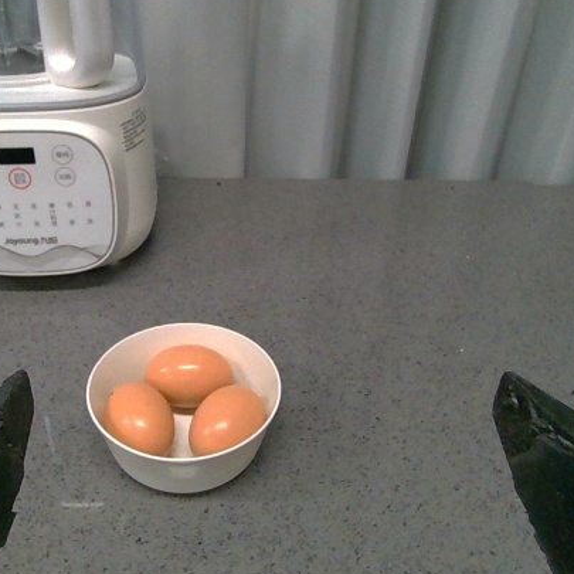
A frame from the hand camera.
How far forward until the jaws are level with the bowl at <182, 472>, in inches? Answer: Projected onto the approach axis, the distance from the fingertips to the bowl at <182, 472> comes to 5.4 in.
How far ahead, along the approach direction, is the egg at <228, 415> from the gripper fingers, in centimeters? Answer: Along the tool axis, the egg at <228, 415> sits beyond the tool tip by 16.5 cm.
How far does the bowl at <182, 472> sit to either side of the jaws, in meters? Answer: The lateral shift required before the jaws line up with the bowl at <182, 472> is 0.022 m to the left.
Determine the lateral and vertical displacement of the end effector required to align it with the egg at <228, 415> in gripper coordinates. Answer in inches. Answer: The in-plane displacement from the gripper axis to the egg at <228, 415> amounts to 0.2 in to the right and 6.9 in down.
